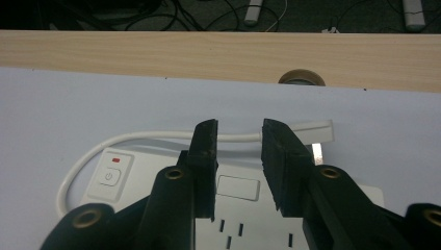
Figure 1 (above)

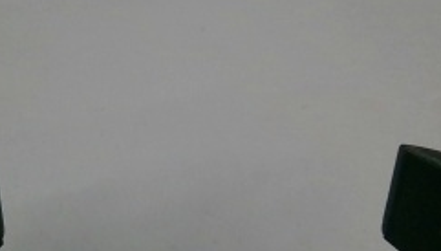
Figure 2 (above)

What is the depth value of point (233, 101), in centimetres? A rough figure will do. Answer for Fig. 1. Roughly 22 centimeters
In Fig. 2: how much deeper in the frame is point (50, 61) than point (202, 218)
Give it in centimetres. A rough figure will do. Roughly 4 centimeters
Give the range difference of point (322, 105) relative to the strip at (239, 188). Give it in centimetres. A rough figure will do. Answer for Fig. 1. Roughly 5 centimeters
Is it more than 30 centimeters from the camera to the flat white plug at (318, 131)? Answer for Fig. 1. No
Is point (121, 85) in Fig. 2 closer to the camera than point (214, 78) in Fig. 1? Yes
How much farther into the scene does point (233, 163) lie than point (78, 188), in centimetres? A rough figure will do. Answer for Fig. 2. Roughly 3 centimeters
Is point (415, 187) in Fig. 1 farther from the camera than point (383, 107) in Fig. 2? No
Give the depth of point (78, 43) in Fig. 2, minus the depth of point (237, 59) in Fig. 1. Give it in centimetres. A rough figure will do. -6 centimeters
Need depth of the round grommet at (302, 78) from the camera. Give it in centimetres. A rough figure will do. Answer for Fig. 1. Roughly 25 centimeters
